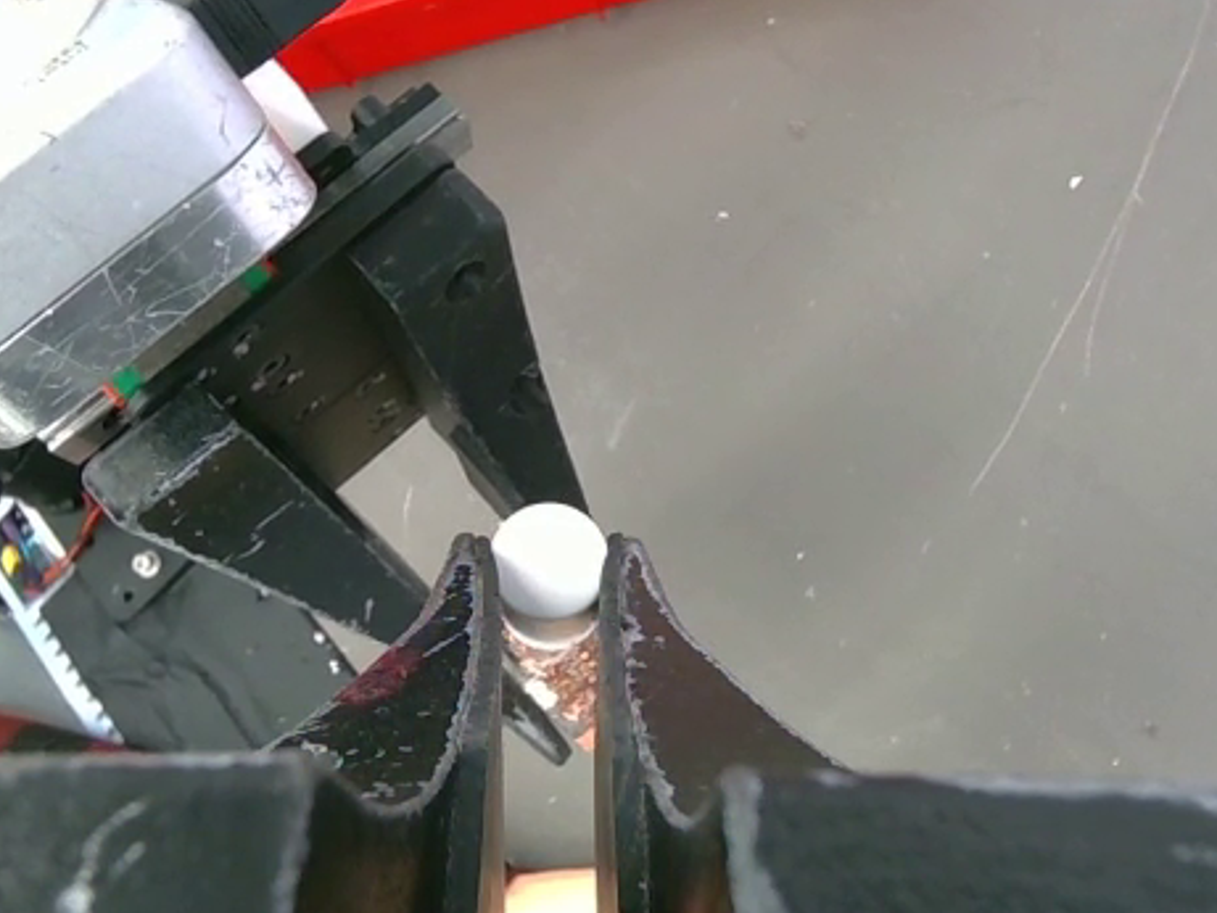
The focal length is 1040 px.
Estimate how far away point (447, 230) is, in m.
0.156
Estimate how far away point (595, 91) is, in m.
0.541
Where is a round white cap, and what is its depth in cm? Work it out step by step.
Position in the image: (553, 563)
Edges: (549, 502), (549, 621)
Span in pixels = 621 - 502 = 119 px
True span: about 1.5 cm
Depth = focal length * true span / span in pixels = 1040 * 1.5 / 119 = 13.1 cm
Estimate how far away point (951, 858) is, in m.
0.032
